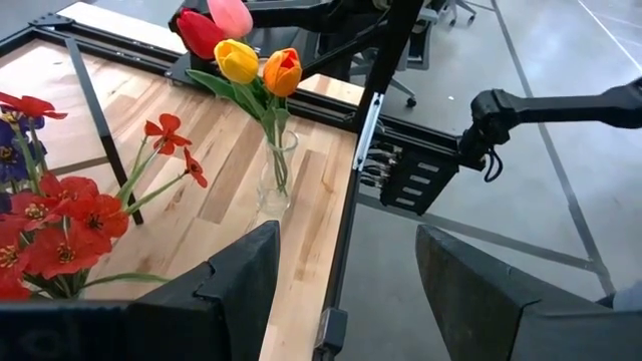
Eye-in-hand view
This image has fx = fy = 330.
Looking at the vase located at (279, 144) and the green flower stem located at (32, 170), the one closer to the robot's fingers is the green flower stem.
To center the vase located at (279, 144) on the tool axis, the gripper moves 2.8 inches left and 1.8 inches down.
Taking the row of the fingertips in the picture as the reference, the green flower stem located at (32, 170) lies above it.
